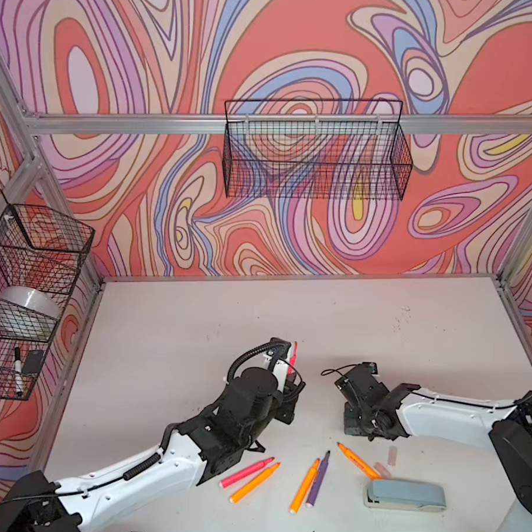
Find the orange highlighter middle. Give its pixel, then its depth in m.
(298, 500), 0.835 m
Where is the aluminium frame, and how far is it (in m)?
(44, 167), 0.969 m
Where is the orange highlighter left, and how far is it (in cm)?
(255, 482), 85.9 cm
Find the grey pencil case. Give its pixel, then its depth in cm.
(392, 494), 79.5 cm
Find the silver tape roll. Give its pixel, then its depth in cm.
(29, 311), 71.1 cm
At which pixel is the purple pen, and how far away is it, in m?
(314, 488), 0.848 m
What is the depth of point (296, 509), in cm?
82.4
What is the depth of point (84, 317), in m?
1.197
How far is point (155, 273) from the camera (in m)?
1.261
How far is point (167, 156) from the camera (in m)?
1.001
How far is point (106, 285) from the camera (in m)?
1.239
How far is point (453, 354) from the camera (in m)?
1.075
